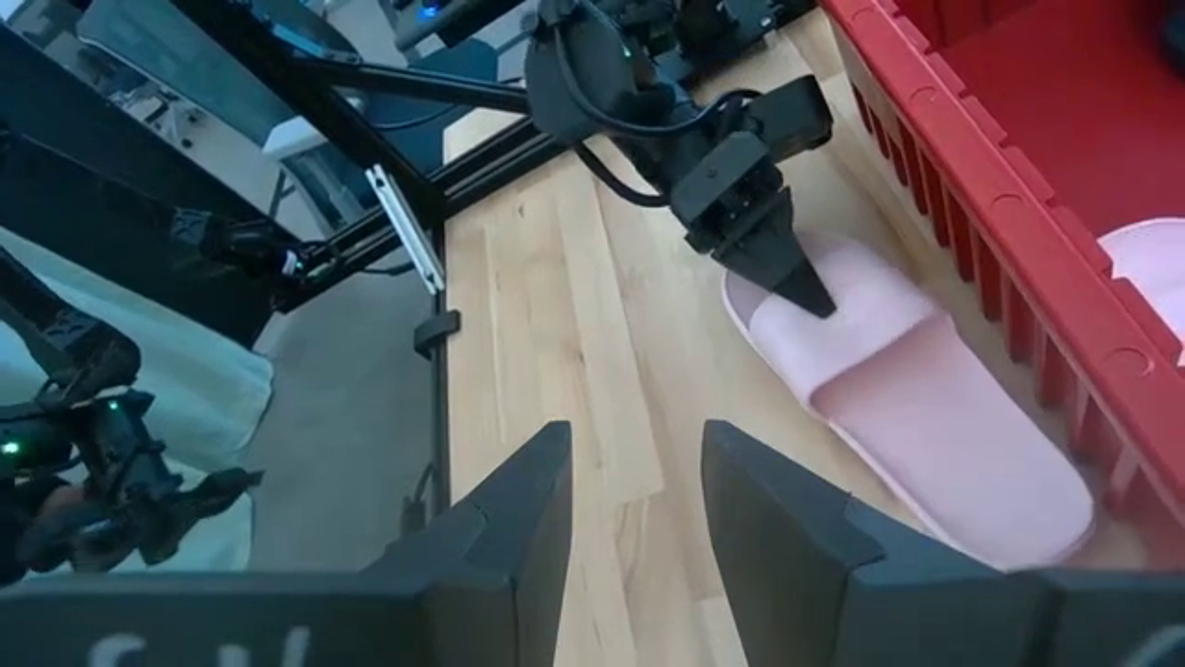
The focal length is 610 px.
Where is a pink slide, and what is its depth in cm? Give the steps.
Location: (874, 364)
Opposite edges: (860, 452), (966, 346)
Size in pixels = sqrt((966 - 860)^2 + (452 - 346)^2) = 150 px
Physical size: about 9.3 cm
Depth = focal length * physical size / size in pixels = 610 * 9.3 / 150 = 37.8 cm
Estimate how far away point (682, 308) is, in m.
0.503
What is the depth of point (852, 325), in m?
0.369
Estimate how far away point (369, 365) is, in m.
2.092
